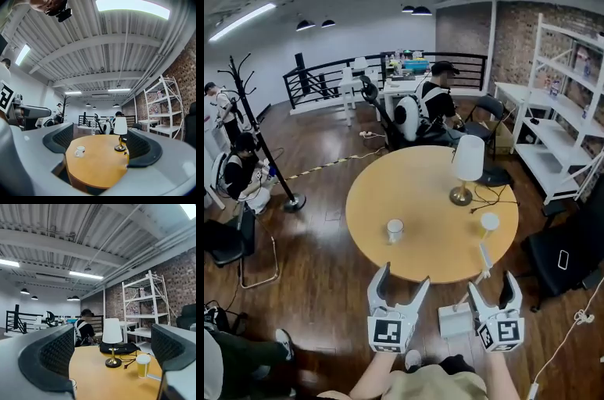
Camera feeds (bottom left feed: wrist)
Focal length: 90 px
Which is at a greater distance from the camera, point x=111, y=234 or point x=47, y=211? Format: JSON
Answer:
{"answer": "point x=111, y=234"}
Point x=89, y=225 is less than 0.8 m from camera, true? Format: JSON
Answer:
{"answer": false}
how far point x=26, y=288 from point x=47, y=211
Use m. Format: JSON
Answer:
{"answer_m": 4.51}
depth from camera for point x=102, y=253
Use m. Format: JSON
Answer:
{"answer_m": 2.39}
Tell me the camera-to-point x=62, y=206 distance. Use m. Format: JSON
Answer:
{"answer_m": 1.04}
